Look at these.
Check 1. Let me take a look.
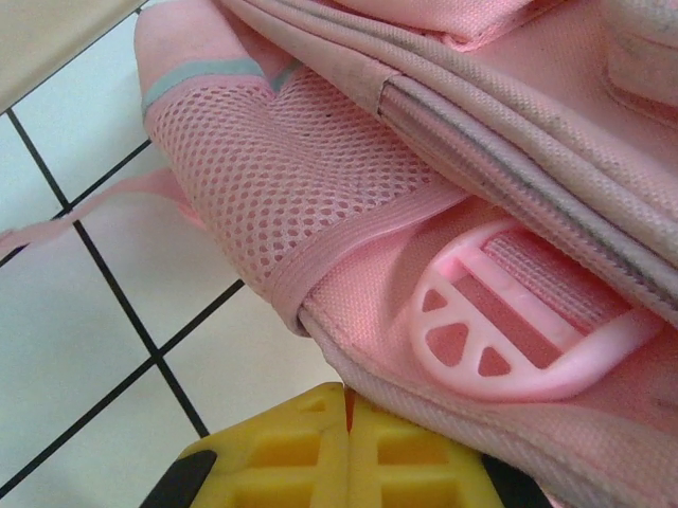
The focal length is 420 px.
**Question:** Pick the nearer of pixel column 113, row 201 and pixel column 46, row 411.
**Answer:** pixel column 46, row 411

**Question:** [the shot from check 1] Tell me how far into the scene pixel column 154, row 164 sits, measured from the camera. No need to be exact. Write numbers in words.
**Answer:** twenty-one centimetres

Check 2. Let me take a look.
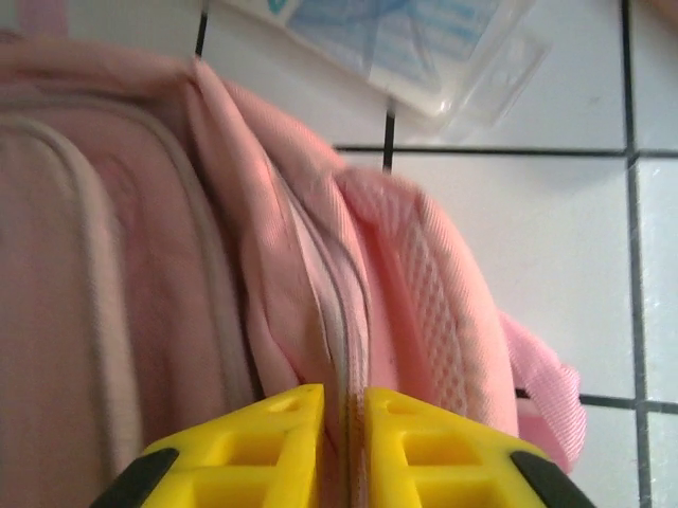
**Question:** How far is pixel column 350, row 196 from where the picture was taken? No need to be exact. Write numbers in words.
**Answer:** twelve centimetres

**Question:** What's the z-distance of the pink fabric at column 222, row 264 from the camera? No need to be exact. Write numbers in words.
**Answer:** thirteen centimetres

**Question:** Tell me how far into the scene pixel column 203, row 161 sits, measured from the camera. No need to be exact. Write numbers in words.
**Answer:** fourteen centimetres

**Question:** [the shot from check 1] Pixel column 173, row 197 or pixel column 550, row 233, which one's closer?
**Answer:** pixel column 550, row 233

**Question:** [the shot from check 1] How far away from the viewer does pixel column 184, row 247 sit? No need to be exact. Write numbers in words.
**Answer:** nineteen centimetres

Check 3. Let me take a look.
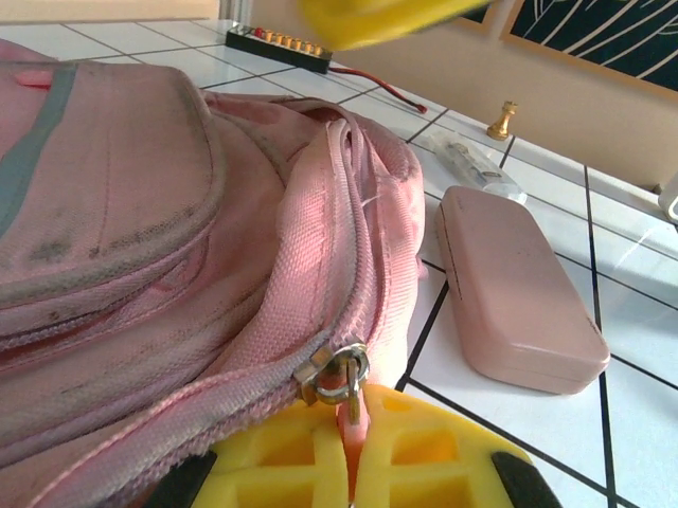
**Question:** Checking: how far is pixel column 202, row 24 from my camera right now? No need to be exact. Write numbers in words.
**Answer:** sixty-three centimetres

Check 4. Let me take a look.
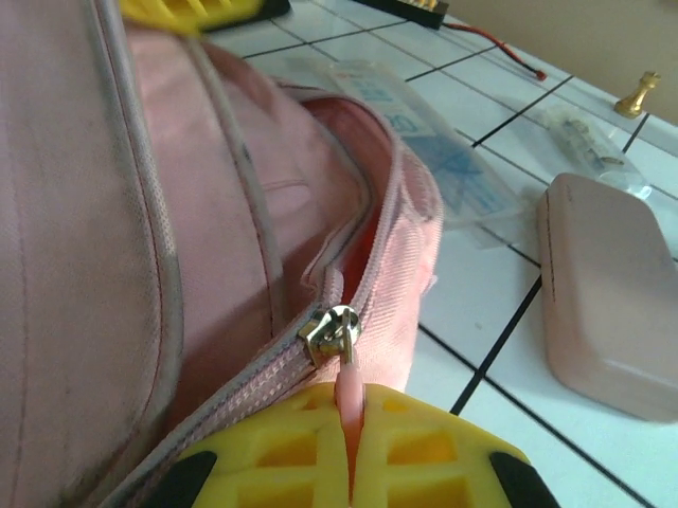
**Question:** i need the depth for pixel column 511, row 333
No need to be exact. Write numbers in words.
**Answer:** twenty-two centimetres

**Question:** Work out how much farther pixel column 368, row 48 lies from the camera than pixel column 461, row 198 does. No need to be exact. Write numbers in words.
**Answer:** fifteen centimetres

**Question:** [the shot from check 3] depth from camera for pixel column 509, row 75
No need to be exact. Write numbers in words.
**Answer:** sixty-one centimetres

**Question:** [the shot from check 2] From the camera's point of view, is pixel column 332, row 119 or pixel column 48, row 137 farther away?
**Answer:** pixel column 332, row 119

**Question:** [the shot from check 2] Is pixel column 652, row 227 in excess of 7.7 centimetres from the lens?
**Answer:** yes

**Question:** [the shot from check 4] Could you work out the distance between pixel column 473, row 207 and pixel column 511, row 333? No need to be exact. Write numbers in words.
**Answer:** ten centimetres

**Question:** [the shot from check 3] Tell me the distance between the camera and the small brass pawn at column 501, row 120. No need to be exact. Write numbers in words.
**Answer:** fifty-four centimetres

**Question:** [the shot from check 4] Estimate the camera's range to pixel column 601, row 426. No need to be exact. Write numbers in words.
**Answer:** nineteen centimetres

